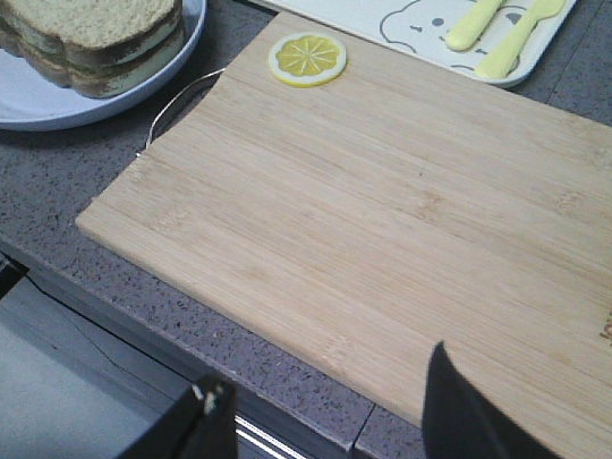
Operator: What about the sandwich at (98, 48), within 10 in of the jaw tips? (Y/N)
Robot: N
Operator: What 3D move, in the hand's own frame, puts the fingertips on the plate at (2, 93), in inches?
Robot: left by 9.7; up by 1.5; forward by 13.8
Operator: How far does the hand have to reach forward to get level with the light wooden cutting board at (372, 215), in inches?
Robot: 9.2
Operator: does the gripper need to shift right to line up with the light wooden cutting board at (372, 215)
(Y/N)
Robot: Y
